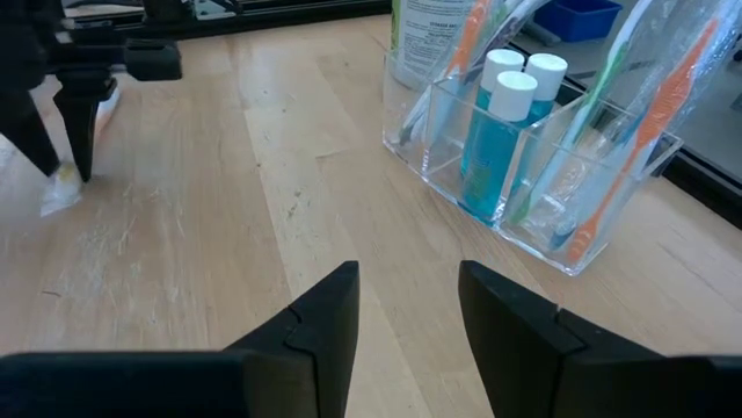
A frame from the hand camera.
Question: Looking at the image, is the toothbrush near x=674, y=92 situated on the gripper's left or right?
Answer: right

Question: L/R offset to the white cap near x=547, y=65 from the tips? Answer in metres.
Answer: right 0.092

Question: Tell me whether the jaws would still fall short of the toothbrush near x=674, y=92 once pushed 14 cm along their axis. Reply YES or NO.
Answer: NO

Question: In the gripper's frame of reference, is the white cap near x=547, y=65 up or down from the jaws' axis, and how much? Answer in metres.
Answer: up 0.058

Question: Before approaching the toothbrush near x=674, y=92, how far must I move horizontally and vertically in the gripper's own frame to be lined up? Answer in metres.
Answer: right 0.134 / up 0.046

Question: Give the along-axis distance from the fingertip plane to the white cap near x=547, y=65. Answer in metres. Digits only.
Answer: 0.139

